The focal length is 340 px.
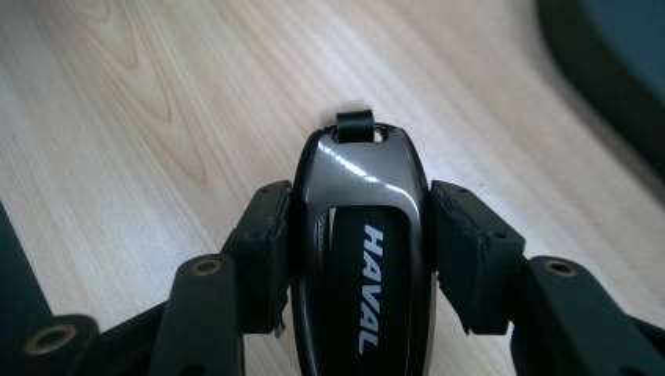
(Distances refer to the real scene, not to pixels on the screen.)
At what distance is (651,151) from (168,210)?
21.7cm

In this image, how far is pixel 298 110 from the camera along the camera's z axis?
0.169 m

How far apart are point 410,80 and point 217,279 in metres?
0.137

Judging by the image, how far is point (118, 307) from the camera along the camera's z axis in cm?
16.3

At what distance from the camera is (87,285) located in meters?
0.167

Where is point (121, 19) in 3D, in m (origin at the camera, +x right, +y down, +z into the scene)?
(-0.119, -0.095, 0.191)

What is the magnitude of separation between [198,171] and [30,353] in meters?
0.127

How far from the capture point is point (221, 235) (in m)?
0.163

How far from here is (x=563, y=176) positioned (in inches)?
5.90

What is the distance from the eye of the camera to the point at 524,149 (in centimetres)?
15.4

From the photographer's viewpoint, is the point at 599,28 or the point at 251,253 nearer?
the point at 251,253

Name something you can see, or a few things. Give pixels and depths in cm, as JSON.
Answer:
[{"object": "HAVAL key fob", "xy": [361, 235], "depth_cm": 8.2}]

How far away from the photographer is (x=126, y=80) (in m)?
0.184

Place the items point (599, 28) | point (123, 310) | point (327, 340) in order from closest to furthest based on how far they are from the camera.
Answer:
point (327, 340)
point (599, 28)
point (123, 310)

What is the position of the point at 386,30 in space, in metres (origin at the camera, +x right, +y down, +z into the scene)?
(0.028, -0.079, 0.171)

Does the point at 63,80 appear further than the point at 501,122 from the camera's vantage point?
Yes

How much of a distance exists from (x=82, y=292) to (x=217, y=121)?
4.23 inches

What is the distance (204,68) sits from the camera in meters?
0.179
